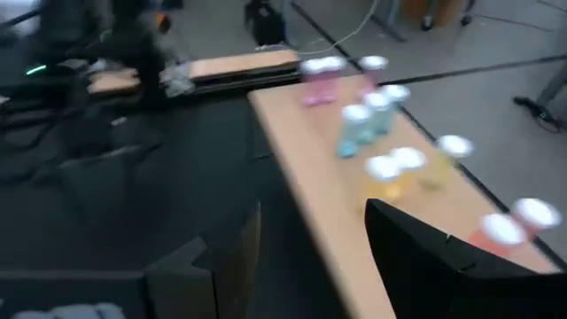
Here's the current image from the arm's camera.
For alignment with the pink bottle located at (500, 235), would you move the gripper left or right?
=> right
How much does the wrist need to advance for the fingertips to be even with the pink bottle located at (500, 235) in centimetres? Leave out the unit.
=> 8.4
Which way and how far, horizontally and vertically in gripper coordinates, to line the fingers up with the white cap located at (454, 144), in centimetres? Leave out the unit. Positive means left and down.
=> (-15.6, +2.8)
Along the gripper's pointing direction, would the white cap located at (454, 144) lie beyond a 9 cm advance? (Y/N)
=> Y.
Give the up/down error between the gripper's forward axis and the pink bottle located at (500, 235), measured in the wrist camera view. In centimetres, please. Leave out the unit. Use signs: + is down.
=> +7.1
